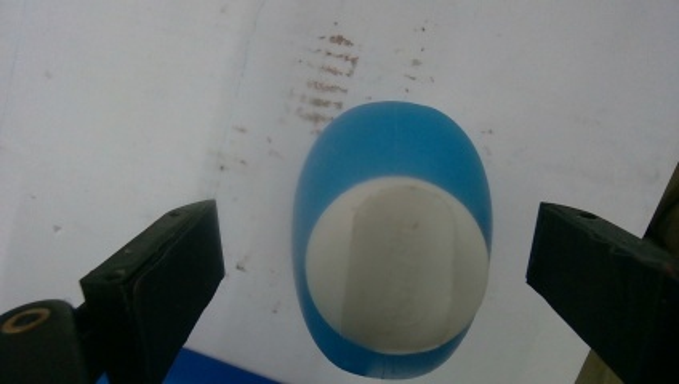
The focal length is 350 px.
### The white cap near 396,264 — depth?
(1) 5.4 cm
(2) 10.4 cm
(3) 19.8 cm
1

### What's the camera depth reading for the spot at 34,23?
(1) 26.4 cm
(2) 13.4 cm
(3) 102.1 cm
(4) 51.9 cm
1

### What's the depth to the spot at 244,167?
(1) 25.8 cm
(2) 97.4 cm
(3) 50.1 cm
1

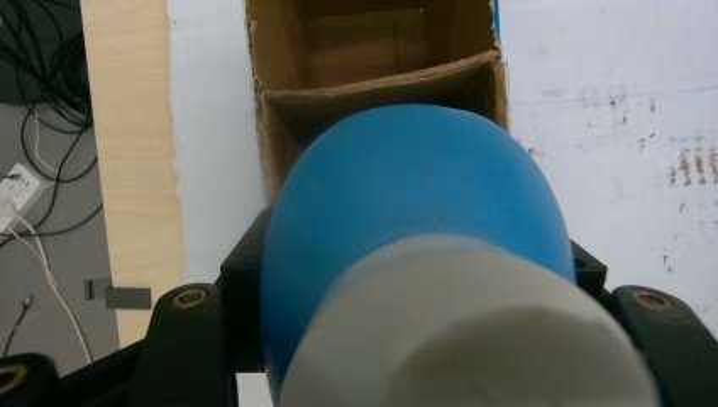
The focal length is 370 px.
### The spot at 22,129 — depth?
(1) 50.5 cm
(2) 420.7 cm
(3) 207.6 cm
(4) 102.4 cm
4

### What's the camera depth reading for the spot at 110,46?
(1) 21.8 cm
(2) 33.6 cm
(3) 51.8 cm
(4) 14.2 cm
2

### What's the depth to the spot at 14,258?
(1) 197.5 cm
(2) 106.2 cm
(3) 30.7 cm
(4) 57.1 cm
2

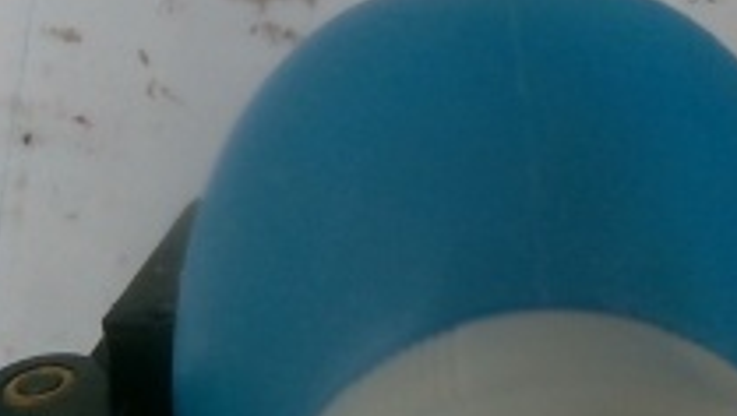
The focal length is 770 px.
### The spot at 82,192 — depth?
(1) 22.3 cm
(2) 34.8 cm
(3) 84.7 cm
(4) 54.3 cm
1

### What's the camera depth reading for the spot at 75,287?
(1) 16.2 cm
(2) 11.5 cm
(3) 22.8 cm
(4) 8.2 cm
3

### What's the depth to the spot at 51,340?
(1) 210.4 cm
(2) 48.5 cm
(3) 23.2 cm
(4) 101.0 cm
3

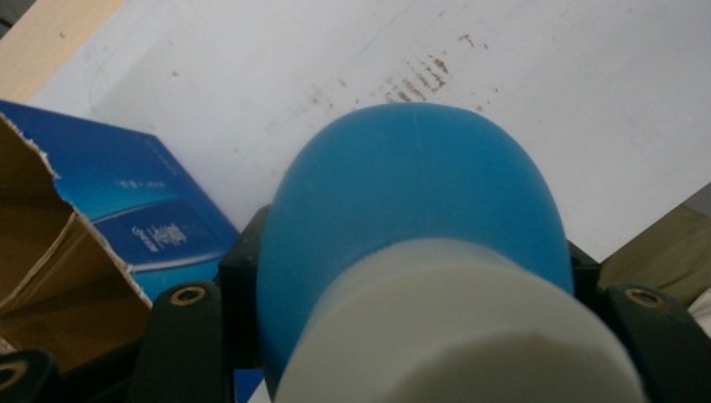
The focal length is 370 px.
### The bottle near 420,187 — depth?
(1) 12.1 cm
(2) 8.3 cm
2

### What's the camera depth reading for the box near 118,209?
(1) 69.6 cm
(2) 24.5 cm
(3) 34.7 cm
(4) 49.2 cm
2

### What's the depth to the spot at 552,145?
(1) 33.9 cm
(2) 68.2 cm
1

